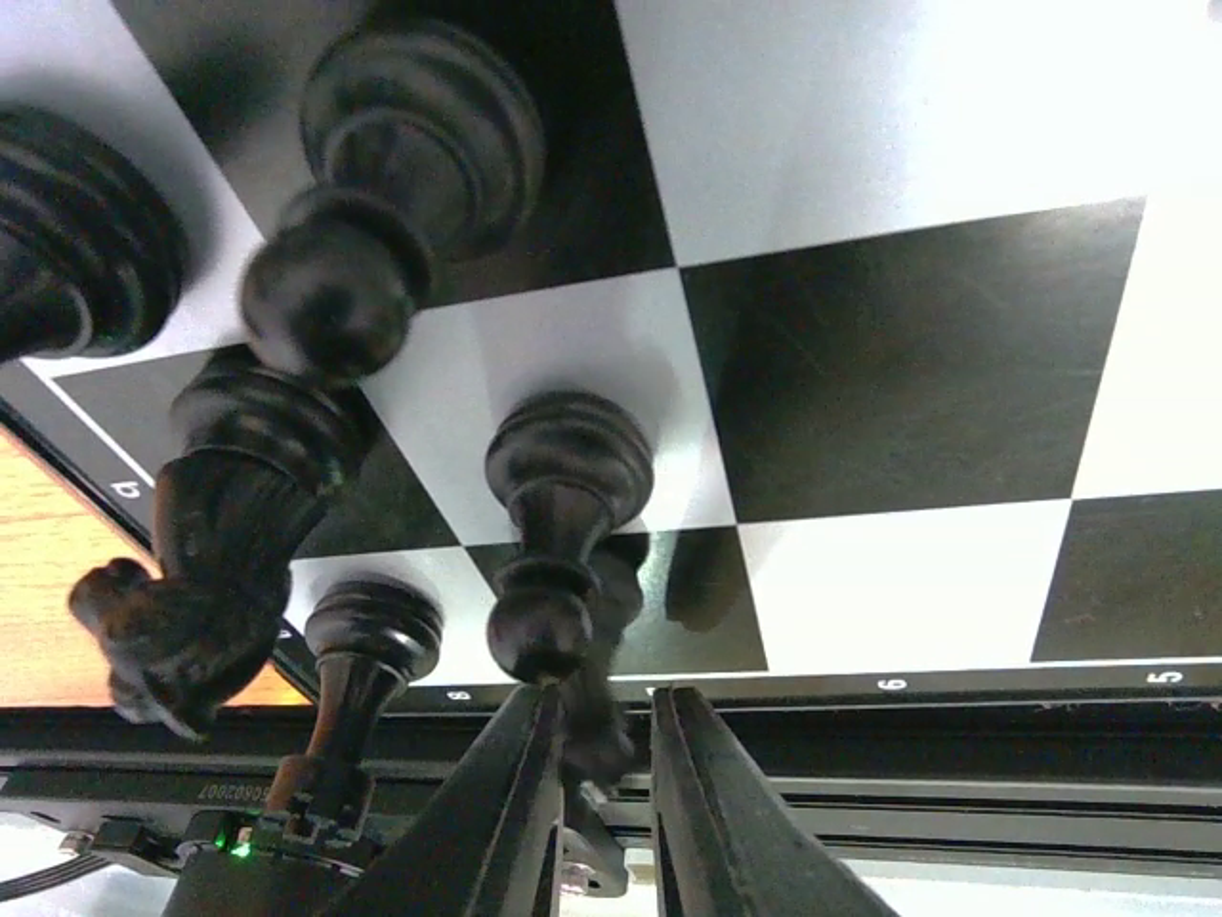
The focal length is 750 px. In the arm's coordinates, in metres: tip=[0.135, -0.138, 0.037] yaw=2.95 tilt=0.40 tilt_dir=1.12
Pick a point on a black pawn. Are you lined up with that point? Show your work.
Black pawn: pixel (569, 459)
Where the gripper would land: (609, 731)
Gap right in the picture ≈ -0.004 m
Gap up in the picture ≈ 0.046 m
Picture right, in the arm's axes = (cos(yaw), sin(yaw)) = (cos(2.95), sin(2.95)) = (-0.982, 0.190)
Picture up, in the arm's axes = (-sin(yaw), cos(yaw)) = (-0.190, -0.982)
Move = gap right * picture right + gap up * picture up = -0.004 * (-0.982, 0.190) + 0.046 * (-0.190, -0.982) = (-0.005, -0.046) m
New position = tip + move = (0.135, -0.138) + (-0.005, -0.046) = (0.130, -0.184) m
Length of the move = sqrt((-0.005)^2 + (-0.046)^2) = 0.046 m
Lined up (within 0.02 m)? 0.046 >= 0.02, so no
